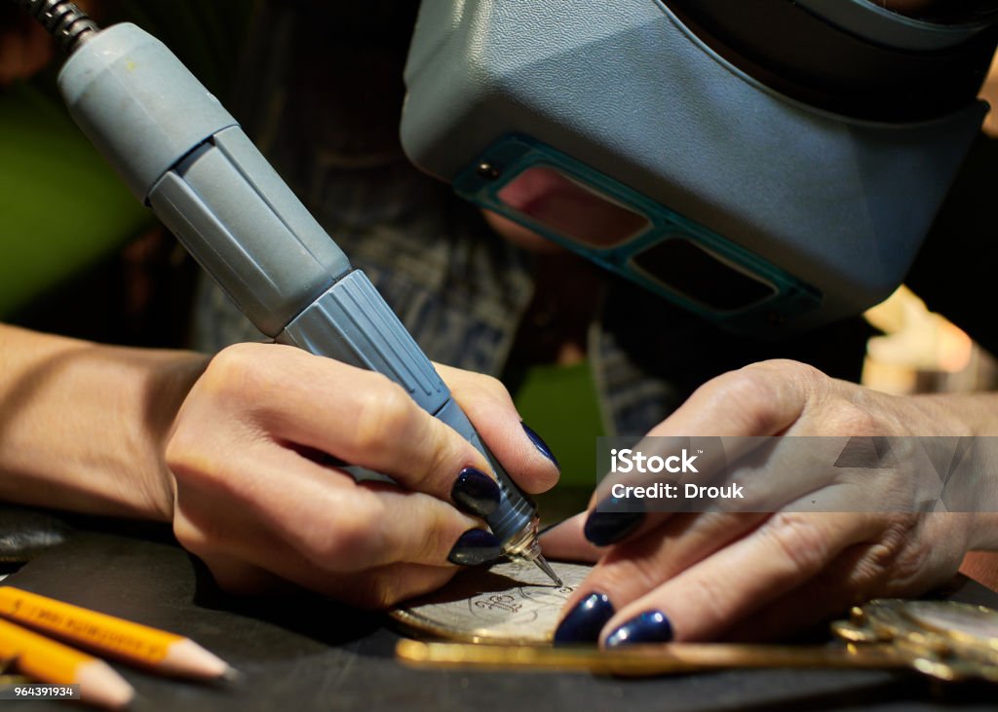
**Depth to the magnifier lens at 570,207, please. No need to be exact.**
0.30 m

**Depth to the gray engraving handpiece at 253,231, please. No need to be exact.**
0.23 m

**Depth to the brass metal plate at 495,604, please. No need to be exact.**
0.23 m

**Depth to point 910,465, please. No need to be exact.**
0.25 m

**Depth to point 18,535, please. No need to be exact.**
0.28 m

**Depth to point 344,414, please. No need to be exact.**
0.22 m

